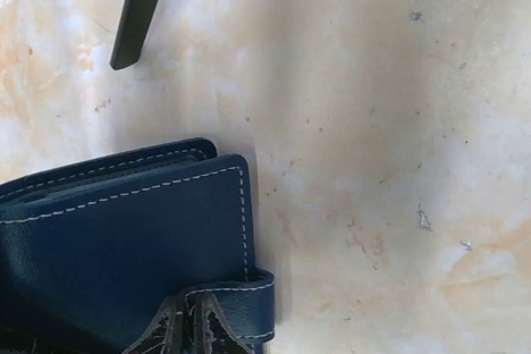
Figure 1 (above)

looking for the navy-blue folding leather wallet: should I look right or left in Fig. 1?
left
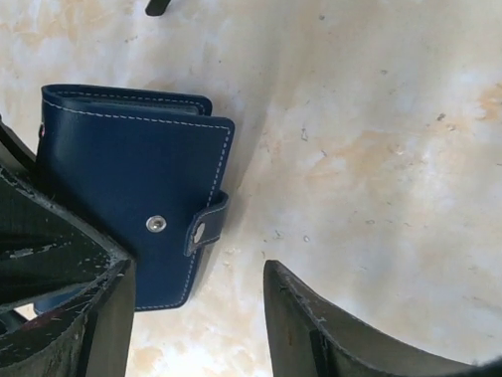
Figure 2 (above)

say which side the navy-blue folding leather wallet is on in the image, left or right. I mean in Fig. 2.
left
